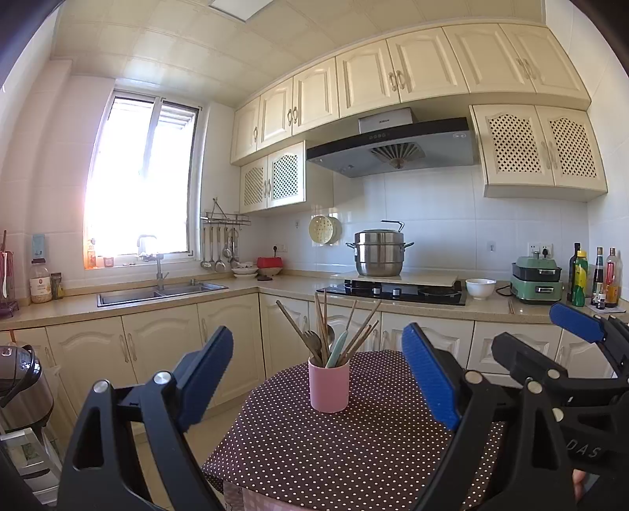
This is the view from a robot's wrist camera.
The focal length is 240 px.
Operator: Roughly how much farther back than the brown polka-dot cloth seen at column 354, row 451 is the pink cup seen at column 329, row 385? Tell me briefly.
Robot: 11.5 centimetres farther.
Operator: I'm checking: the steel pot seen at column 379, row 251 further than 83 centimetres from the camera?
Robot: yes
Operator: Tell me the distance from the viewpoint to the surface at column 355, row 469. Tell me briefly.
Robot: It's 25.5 centimetres away.
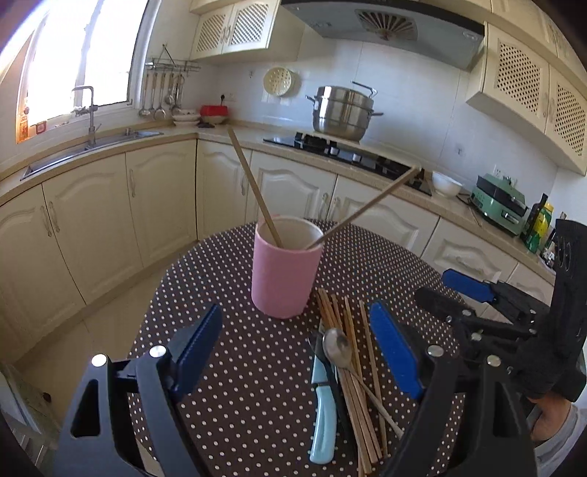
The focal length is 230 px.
Operator: Roughly how much farther back than the pink holder seen at column 284, row 264 is the surface at column 230, row 187? Tell me briefly.
Robot: 86.4 centimetres farther.
Operator: I'm checking: the worktop seen at column 228, row 367 further than 9 centimetres from the camera?
Robot: yes
Operator: Tell me the distance from the viewpoint to the spoon seen at column 338, row 349. Tell me briefly.
Robot: It's 24.7 centimetres away.
